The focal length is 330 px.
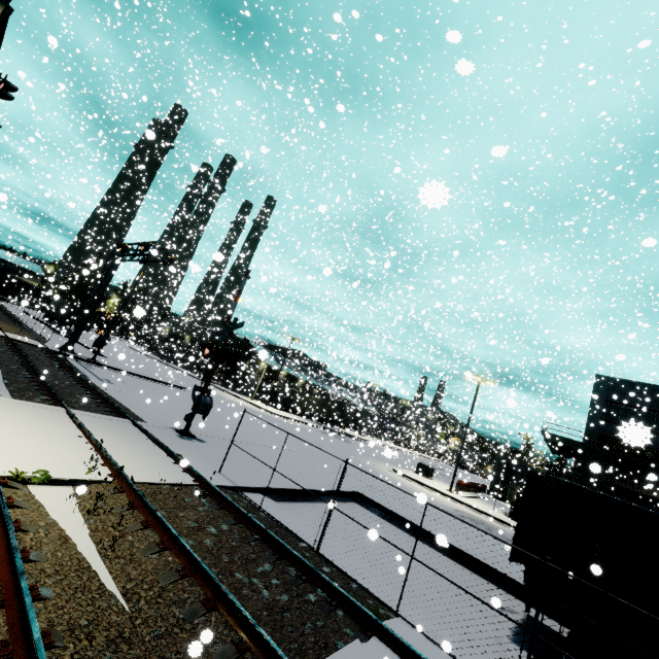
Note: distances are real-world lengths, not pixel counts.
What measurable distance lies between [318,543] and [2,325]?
1145 inches

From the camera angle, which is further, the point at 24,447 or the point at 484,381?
the point at 484,381

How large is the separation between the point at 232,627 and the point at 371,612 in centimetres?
274

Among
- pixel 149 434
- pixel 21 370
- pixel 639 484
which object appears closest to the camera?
pixel 149 434

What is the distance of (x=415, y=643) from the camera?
5.40 metres

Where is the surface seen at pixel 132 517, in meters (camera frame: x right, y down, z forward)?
(-3.59, 3.42, 6.00)

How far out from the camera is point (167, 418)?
1609 cm

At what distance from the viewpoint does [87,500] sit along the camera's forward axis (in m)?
6.14

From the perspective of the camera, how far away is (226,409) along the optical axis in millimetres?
27859

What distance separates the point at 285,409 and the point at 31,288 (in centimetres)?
6177

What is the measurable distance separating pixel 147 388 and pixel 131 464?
16668mm

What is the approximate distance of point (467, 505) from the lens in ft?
79.8

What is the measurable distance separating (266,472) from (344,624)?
296 inches

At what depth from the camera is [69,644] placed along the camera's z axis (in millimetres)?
3299

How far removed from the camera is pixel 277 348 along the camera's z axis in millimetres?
55812

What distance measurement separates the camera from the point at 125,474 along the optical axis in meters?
7.14

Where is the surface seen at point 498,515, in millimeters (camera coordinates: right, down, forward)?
(12659, 13890, 24625)

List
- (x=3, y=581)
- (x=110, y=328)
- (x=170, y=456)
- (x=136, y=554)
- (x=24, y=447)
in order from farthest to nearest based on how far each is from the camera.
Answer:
(x=110, y=328)
(x=170, y=456)
(x=24, y=447)
(x=136, y=554)
(x=3, y=581)

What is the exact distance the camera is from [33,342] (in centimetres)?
2228

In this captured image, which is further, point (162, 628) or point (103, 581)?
point (103, 581)

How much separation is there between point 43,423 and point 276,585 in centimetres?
760

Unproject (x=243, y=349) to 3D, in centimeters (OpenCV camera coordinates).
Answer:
(-1319, 308, 5053)

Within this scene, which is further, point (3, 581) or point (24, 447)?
point (24, 447)
